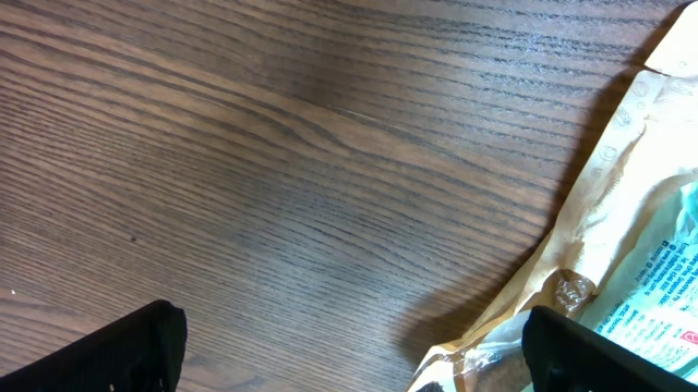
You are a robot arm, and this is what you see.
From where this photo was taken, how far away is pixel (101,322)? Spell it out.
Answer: Twenty-one centimetres
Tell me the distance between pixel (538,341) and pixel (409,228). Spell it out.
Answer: Eight centimetres
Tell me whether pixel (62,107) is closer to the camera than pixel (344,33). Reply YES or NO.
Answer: NO
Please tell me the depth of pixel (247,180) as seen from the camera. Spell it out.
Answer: Seventeen centimetres
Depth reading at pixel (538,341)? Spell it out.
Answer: Nine centimetres
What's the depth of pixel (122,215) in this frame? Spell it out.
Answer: Eighteen centimetres
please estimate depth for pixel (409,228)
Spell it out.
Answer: Sixteen centimetres
